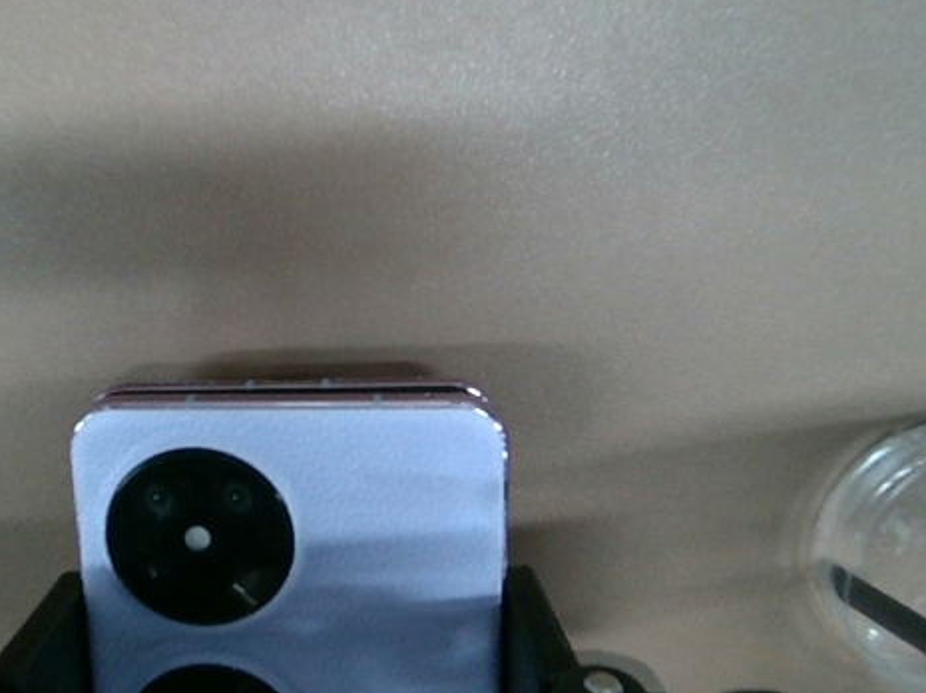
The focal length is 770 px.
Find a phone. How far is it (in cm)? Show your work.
Location: (293, 558)
Edge pixels: (84, 583), (500, 583)
Size in pixels = 500 − 84 = 416 px
Real size ≈ 7.1 cm
Depth = focal length × real size / size in pixels = 770 × 7.1 / 416 = 13.1 cm
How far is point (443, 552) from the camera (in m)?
0.129
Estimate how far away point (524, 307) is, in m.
0.156
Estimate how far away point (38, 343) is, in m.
0.159
